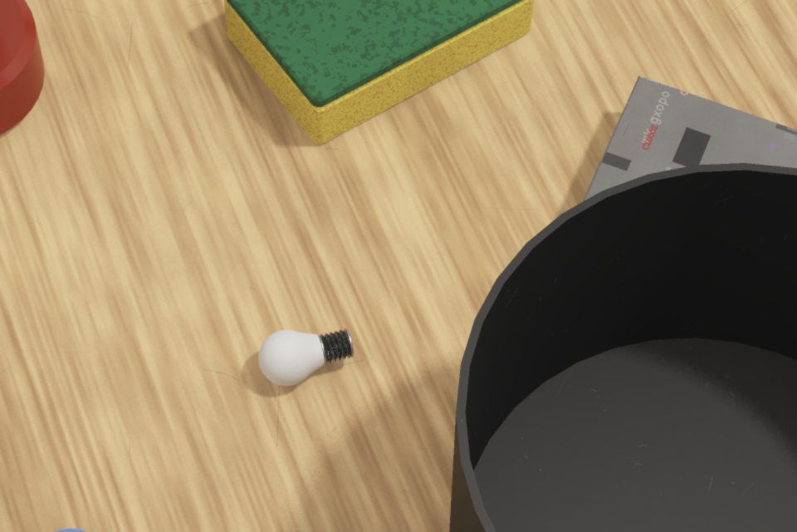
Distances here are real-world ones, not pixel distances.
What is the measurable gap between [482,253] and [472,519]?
7.73 inches

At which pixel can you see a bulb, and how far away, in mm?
(300, 354), 724 mm

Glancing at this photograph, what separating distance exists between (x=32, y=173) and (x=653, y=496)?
28.7 centimetres

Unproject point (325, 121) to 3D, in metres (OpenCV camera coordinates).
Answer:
(-0.030, -0.059, 0.786)

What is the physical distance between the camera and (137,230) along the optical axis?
30.49 inches

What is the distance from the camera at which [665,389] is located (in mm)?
737

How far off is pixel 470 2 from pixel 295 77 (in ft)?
0.273

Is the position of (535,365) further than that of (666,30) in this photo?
No

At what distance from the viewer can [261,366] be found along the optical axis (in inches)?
28.70

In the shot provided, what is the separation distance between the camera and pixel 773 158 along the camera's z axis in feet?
2.525

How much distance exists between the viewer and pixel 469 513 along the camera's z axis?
60.0 centimetres

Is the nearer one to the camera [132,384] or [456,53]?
[132,384]

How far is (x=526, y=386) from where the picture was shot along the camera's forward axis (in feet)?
2.379

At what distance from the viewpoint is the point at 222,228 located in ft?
2.547

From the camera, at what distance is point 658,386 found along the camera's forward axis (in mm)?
738

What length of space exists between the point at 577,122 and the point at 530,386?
136 mm

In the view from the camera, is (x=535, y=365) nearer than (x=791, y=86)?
Yes

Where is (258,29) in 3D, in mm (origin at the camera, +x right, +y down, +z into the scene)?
(-58, -98, 790)
